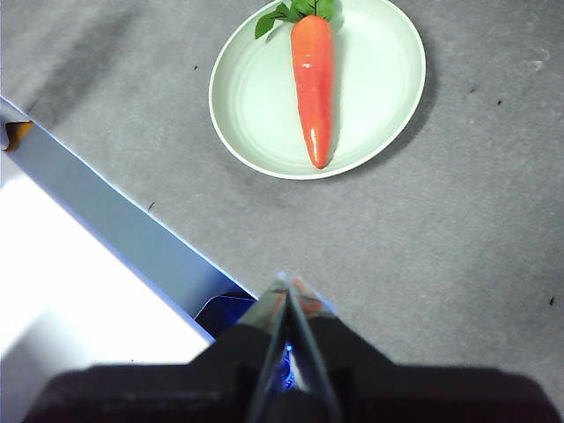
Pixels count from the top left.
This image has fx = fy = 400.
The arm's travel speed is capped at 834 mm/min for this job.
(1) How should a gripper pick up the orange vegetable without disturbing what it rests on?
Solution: Grip its middle gently, lift straight up
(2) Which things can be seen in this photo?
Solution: A carrot with green leaves on a pale green plate, a grey surface, a white and blue-grey structure, and a dark blurry gripper.
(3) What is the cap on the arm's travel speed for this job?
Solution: The arm's travel speed is capped at 834 mm/min.
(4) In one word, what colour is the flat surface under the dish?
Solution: Grey
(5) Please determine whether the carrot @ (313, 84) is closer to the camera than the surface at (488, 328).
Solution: no
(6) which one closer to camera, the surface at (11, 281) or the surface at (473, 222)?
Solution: the surface at (473, 222)
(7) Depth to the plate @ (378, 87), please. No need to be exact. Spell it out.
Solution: three hundred sixty-eight millimetres
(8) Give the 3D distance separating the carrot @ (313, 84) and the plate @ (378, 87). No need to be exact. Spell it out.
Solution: sixty-two millimetres
